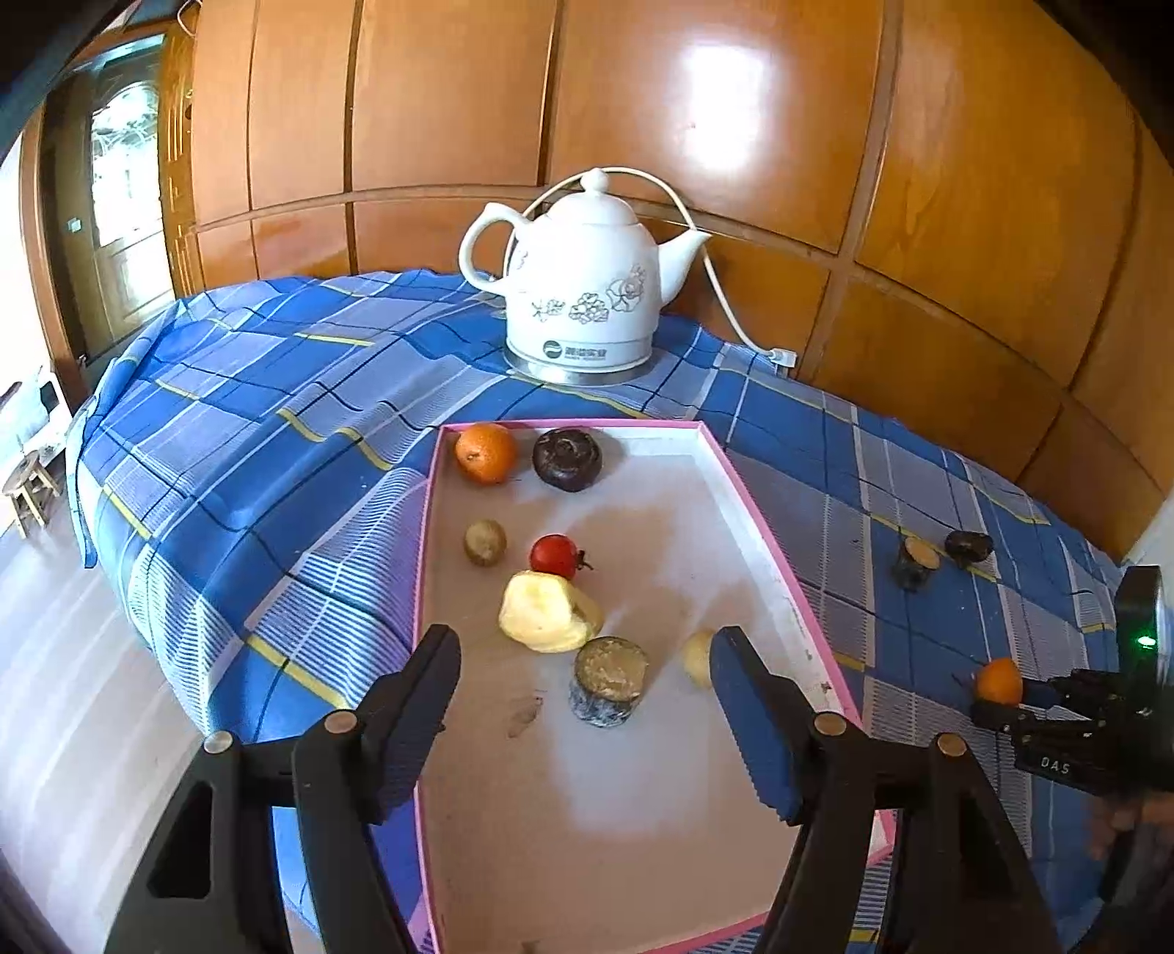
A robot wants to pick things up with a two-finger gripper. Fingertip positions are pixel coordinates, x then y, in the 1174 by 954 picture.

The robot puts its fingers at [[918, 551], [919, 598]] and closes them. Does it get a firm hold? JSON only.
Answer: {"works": true}

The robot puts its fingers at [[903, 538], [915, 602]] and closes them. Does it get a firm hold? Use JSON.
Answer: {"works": true}

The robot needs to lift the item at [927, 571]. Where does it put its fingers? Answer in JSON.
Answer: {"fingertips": [[884, 542], [933, 594]]}

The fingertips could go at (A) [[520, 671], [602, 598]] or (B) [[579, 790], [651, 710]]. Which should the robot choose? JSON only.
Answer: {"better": "A", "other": "slips"}

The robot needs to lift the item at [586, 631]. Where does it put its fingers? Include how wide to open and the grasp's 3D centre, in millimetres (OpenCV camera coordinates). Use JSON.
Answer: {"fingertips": [[538, 678], [606, 610]], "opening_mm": 49, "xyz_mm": [-4, 60, 201]}

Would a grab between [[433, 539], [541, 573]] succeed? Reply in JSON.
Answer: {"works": false, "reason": "blocked"}

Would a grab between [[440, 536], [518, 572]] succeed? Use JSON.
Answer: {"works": false, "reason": "blocked"}

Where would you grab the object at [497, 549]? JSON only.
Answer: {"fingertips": [[475, 598], [500, 517]]}

